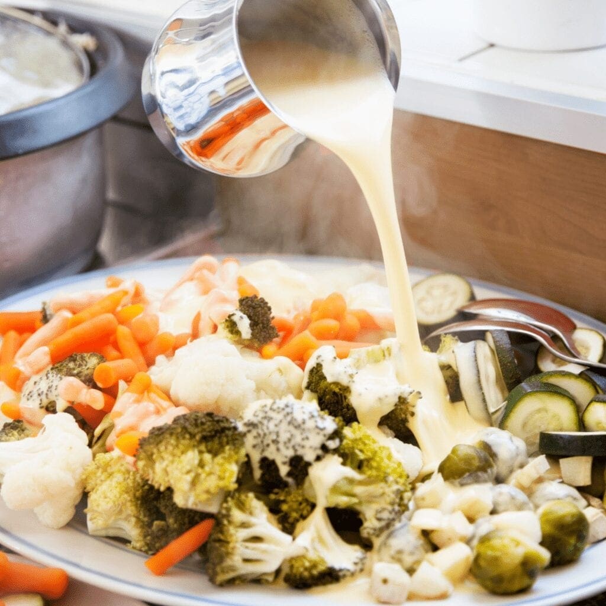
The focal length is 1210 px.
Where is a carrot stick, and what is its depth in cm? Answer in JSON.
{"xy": [180, 547], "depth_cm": 47.0}
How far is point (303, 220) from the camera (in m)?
0.769
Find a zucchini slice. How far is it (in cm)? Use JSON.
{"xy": [479, 379], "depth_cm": 54.4}
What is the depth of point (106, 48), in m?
0.746
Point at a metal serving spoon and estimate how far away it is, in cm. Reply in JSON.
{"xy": [528, 317], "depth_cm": 59.6}
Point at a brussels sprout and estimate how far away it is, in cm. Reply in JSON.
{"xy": [507, 561], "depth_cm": 44.9}
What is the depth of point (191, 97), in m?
0.528
